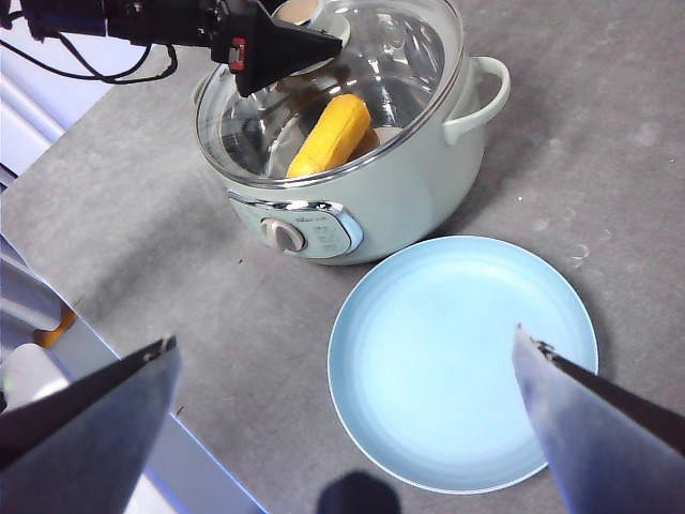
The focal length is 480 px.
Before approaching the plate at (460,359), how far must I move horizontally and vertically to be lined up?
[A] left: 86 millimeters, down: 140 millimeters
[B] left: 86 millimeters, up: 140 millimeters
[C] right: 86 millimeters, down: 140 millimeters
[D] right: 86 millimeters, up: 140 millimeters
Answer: C
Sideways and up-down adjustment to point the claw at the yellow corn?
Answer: Left: 18 millimeters, up: 17 millimeters.
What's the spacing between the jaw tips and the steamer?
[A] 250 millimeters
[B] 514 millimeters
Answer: A
